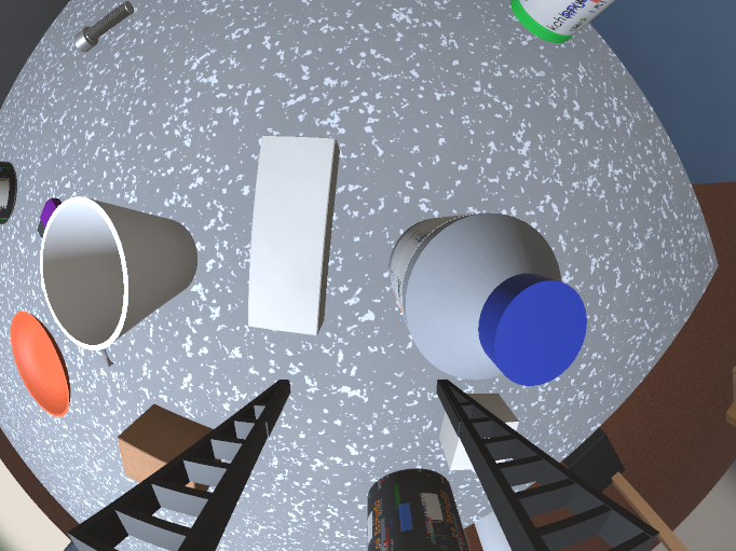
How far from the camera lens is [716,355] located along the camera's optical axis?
1150 millimetres

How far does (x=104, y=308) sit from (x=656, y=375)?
2023 mm

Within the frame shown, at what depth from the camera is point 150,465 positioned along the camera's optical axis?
0.17 m

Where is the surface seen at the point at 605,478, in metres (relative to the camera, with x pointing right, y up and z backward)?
(1.032, -0.881, -0.925)

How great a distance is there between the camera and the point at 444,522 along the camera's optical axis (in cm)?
17.3

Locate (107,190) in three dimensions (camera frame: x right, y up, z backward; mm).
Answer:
(-216, 70, -198)

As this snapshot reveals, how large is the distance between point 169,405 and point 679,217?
1.643ft

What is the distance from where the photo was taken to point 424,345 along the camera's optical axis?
11.5 cm

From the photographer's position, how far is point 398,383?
0.727 feet

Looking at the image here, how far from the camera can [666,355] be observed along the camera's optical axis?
3.714 feet

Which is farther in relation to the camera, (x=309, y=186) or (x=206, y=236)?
(x=206, y=236)

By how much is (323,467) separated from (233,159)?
0.25m

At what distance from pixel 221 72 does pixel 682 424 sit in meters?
2.67

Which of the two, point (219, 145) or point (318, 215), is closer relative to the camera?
point (318, 215)

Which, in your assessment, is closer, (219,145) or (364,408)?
(219,145)

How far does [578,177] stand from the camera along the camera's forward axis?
0.20 m

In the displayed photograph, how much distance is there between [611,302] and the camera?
0.701 feet
